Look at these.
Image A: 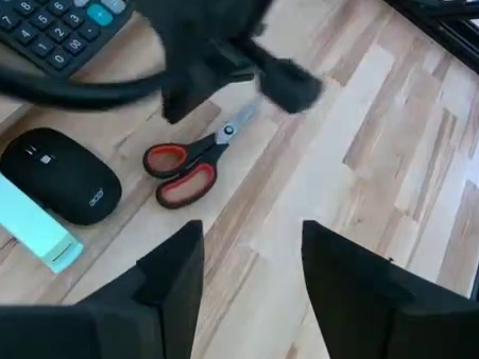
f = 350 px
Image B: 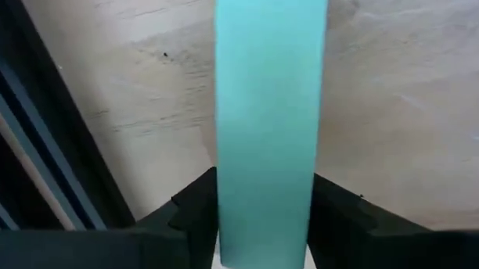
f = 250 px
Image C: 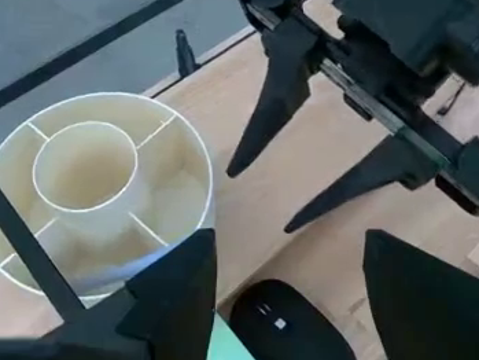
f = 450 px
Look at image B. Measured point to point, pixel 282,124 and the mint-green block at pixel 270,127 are 0.004m apart.
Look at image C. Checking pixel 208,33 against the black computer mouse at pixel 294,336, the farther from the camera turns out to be pixel 208,33.
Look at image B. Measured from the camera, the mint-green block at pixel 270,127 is 0.083m away.
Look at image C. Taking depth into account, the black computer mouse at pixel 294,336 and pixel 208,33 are 1.626m apart.
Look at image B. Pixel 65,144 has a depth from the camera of 0.126m.
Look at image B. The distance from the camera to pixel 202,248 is 0.070m.
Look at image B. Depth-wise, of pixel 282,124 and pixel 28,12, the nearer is pixel 282,124.
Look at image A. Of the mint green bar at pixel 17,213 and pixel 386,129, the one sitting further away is pixel 386,129.
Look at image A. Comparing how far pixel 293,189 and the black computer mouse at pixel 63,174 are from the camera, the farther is pixel 293,189.
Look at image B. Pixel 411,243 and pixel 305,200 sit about 0.043m from each other.
